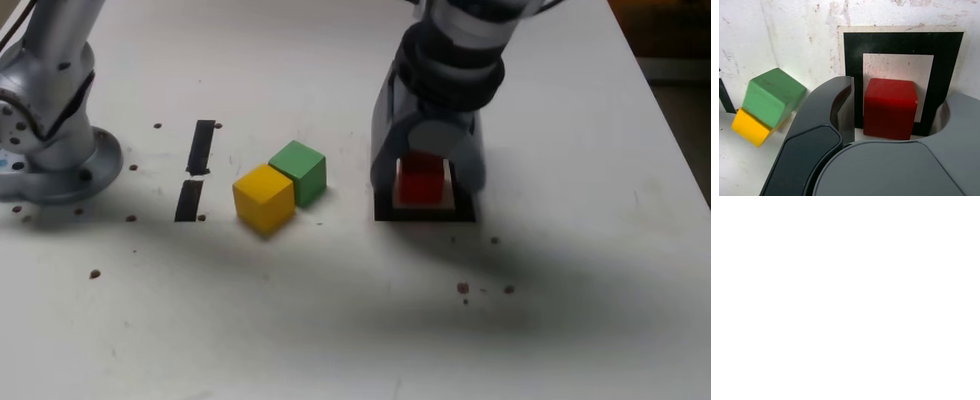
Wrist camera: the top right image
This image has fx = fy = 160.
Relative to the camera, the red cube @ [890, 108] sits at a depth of 12.1 cm.
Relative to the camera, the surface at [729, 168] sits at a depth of 31.0 cm.
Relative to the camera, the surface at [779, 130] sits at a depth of 22.4 cm.
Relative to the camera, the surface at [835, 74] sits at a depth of 16.4 cm.
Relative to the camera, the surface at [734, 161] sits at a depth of 29.3 cm.
